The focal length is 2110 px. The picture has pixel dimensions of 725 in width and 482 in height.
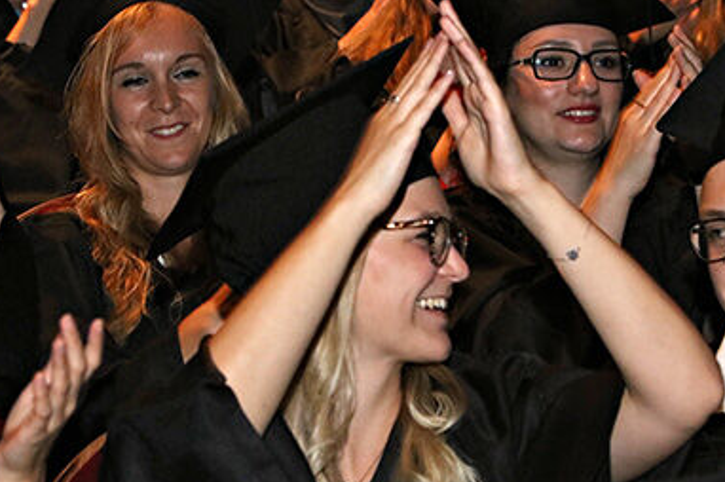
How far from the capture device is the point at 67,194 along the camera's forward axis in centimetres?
544

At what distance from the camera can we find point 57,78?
5315 millimetres

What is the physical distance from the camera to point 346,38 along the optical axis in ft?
20.1

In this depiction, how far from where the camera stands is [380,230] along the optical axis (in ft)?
12.1

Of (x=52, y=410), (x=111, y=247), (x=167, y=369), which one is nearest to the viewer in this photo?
(x=52, y=410)

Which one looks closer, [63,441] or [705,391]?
[705,391]

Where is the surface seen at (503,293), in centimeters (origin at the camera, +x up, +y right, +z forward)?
(-12, 34, 501)

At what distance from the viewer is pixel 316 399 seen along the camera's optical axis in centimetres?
365

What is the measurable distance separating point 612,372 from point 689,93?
2.29ft

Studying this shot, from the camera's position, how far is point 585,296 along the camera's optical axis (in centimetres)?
349

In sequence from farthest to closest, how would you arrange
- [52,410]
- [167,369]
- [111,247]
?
[111,247]
[167,369]
[52,410]

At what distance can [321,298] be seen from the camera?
3.38 metres

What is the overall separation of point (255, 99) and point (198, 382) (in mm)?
2765

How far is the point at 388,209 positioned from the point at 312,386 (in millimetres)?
332

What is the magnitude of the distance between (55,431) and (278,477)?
1.19 ft

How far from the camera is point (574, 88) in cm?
526

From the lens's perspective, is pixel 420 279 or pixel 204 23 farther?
pixel 204 23

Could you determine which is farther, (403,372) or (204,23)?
(204,23)

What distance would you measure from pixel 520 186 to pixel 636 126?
3.80ft

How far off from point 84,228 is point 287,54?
191cm

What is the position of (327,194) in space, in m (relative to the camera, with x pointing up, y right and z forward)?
(0.08, -0.06, 3.74)

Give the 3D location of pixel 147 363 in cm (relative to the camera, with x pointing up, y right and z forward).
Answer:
(-24, -42, 417)

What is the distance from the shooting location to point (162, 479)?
3391mm
